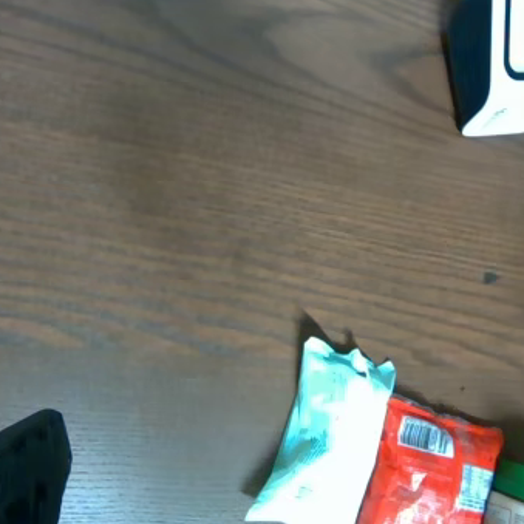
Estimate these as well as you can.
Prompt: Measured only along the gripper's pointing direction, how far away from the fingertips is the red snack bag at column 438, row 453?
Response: 19.4 cm ahead.

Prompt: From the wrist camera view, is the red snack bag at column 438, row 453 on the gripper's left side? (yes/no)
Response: no

